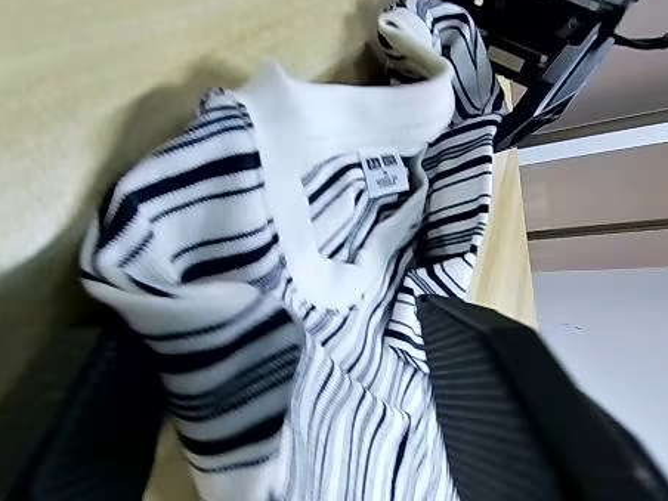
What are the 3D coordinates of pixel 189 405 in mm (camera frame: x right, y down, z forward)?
(-25, 27, 74)

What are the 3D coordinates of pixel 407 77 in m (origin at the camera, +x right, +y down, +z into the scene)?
(0.029, -0.070, 0.190)

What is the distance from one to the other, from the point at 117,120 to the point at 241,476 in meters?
0.067

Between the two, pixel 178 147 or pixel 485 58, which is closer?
pixel 178 147

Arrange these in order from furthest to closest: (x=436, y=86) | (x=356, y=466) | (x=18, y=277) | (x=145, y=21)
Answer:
(x=436, y=86), (x=356, y=466), (x=145, y=21), (x=18, y=277)

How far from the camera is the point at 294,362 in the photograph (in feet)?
0.261

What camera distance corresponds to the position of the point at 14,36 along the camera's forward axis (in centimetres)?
6.4

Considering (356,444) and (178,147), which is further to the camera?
(356,444)

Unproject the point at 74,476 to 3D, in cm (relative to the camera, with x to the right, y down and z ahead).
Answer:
(-3.6, 3.1, 5.8)

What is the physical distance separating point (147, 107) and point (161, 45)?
0.050 ft

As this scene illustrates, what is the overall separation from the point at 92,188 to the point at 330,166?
7.5cm

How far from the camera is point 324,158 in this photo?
0.434 ft

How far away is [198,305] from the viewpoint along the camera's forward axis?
0.076m

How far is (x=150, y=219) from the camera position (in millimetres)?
77

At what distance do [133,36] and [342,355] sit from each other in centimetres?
9.5

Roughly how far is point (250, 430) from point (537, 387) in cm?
4.6

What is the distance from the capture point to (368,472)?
130 millimetres

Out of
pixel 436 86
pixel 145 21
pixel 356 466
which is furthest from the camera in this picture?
pixel 436 86

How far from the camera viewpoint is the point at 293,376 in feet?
0.256

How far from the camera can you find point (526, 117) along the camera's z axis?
22.2 centimetres

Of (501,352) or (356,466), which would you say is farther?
(356,466)

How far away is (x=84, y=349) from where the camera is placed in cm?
6.5

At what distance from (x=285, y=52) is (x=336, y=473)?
0.391 ft
